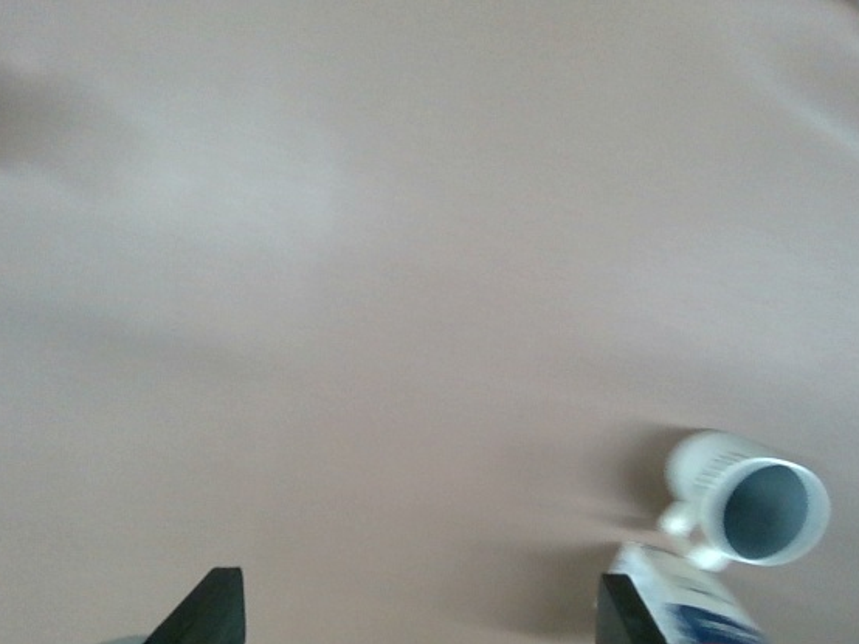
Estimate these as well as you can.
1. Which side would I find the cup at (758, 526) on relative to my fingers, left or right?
Right.
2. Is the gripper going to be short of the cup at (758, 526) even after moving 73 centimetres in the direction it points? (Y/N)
N
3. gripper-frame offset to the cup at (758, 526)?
Right 25.3 centimetres, then down 8.5 centimetres, then forward 31.4 centimetres.
